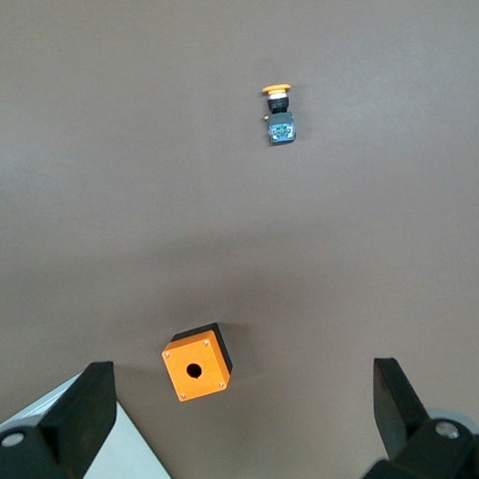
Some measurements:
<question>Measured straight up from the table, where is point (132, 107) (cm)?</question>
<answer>0.0</answer>
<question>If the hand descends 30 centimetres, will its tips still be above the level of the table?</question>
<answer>yep</answer>
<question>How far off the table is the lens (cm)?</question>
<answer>63.2</answer>
